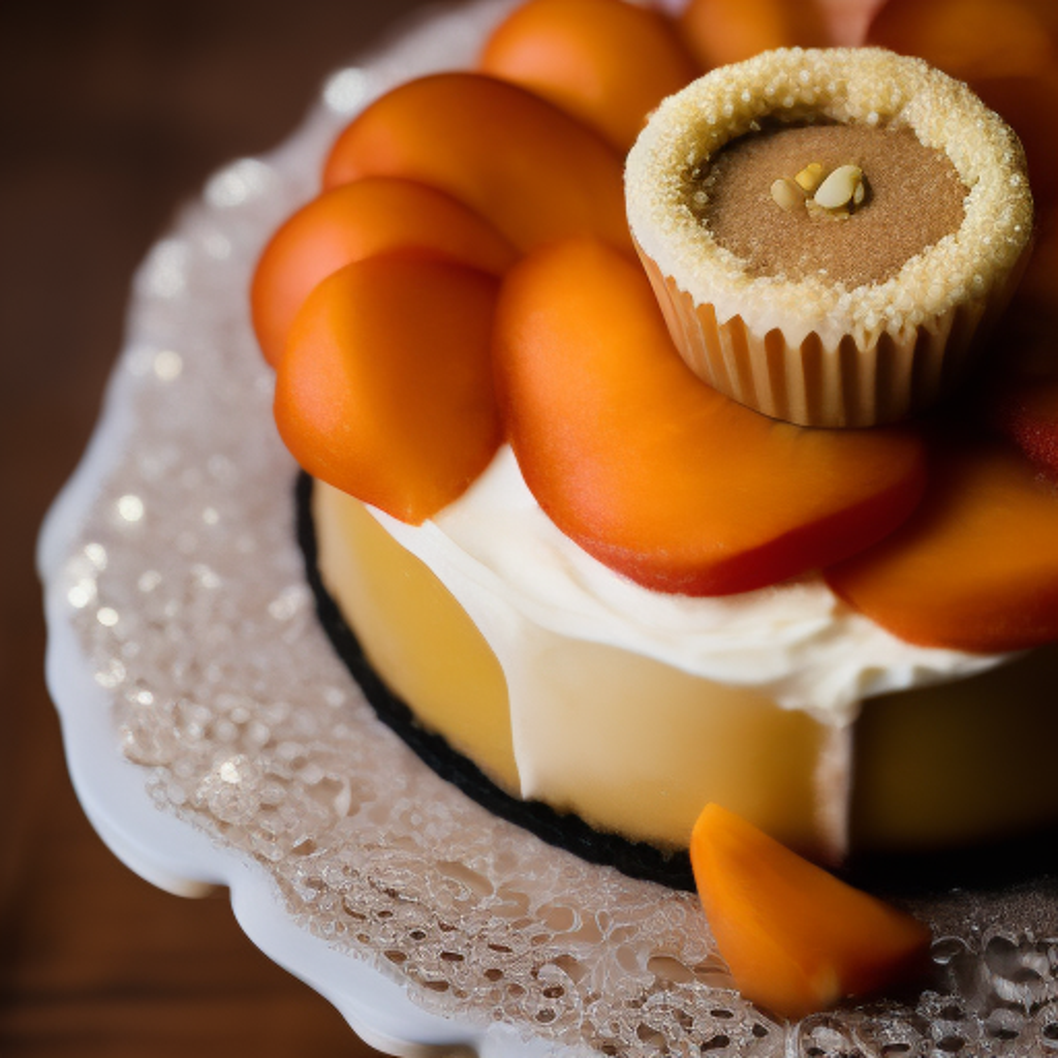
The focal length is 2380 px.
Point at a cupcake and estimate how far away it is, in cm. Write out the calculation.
Pixel: (829, 230)
Endpoints: (627, 189), (1015, 271)
Apparent size = sqrt((1015 - 627)^2 + (271 - 189)^2) = 397 px
True size: about 4.7 cm
Distance = focal length * true size / apparent size = 2380 * 4.7 / 397 = 28.2 cm
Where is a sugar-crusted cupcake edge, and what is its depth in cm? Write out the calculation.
Pixel: (833, 102)
Endpoints: (627, 176), (1032, 205)
Apparent size = sqrt((1032 - 627)^2 + (205 - 176)^2) = 406 px
True size: about 4.9 cm
Distance = focal length * true size / apparent size = 2380 * 4.9 / 406 = 28.7 cm
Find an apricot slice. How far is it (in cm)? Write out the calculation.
Pixel: (674, 443)
Endpoints: (496, 327), (856, 550)
Apparent size = sqrt((856 - 496)^2 + (550 - 327)^2) = 423 px
True size: about 5.0 cm
Distance = focal length * true size / apparent size = 2380 * 5.0 / 423 = 28.1 cm
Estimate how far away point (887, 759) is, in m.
0.29
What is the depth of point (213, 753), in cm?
32.9
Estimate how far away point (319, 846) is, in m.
0.32
